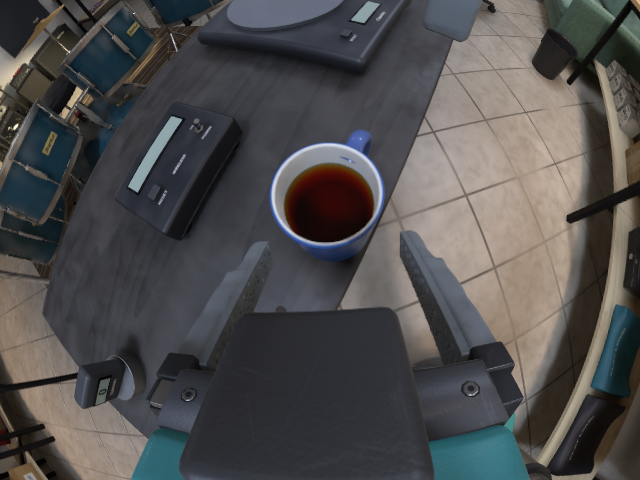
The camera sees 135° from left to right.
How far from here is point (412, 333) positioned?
0.894m

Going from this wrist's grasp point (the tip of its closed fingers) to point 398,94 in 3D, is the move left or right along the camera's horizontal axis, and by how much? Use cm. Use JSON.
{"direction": "right", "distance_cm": 9.1}

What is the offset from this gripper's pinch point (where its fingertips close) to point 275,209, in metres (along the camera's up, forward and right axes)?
(0.026, 0.016, -0.040)

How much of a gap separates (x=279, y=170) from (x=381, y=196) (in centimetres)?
7.4

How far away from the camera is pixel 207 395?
3.3cm

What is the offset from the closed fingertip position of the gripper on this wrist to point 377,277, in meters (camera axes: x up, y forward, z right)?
(-0.128, 0.778, 0.195)

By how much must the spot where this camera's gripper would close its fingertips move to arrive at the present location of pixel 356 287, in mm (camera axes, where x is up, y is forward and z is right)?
(-163, 778, 120)

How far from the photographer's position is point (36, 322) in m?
1.065

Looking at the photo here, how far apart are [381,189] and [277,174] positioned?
0.243 ft

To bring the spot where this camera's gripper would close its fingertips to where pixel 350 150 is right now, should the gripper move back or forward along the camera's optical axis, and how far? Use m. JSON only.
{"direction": "forward", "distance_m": 0.021}

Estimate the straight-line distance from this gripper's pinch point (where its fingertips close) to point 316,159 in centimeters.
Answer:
8.1

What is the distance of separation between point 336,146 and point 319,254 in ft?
0.276

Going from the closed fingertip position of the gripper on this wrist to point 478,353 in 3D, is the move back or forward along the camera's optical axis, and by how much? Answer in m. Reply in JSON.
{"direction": "back", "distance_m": 0.101}

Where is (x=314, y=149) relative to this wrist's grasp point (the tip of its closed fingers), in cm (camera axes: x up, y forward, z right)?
(7.2, 2.6, -1.3)

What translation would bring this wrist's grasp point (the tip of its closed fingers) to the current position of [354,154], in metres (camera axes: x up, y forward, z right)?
(0.067, 0.022, 0.016)

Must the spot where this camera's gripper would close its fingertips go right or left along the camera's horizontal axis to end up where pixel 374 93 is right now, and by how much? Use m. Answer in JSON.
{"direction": "right", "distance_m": 0.060}

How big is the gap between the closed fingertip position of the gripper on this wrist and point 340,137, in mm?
178

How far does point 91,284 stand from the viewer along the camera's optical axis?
29.4 cm

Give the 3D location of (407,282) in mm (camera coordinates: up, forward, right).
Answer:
(-152, 932, 313)

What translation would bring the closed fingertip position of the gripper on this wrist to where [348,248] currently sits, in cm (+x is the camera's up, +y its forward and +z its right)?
(-0.1, 2.7, 1.1)
